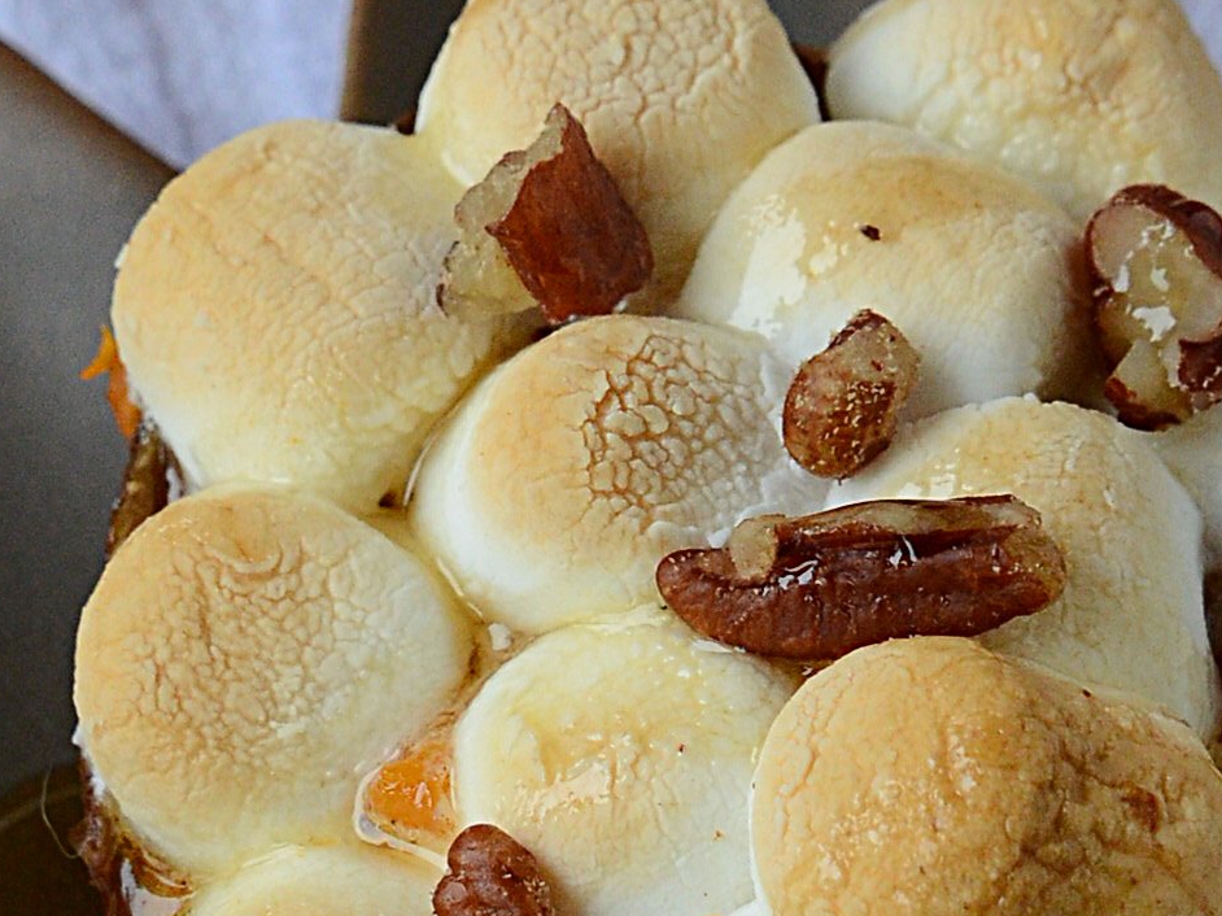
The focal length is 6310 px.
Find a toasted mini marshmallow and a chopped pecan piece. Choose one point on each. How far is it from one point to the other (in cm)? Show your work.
Toasted mini marshmallow: pixel (995, 853), depth ≈ 24.7 cm
Chopped pecan piece: pixel (865, 580), depth ≈ 25.8 cm
Gap in the image plane ≈ 1.2 cm
Depth gap = 25.8 - 24.7 = 1.1 cm
Straight-line distance = sqrt(gap in the image plane^2 + depth gap^2) = sqrt(1.2^2 + 1.1^2) = 1.6 cm
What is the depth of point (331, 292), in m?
0.268
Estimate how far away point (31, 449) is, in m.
0.294
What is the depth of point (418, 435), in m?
0.270
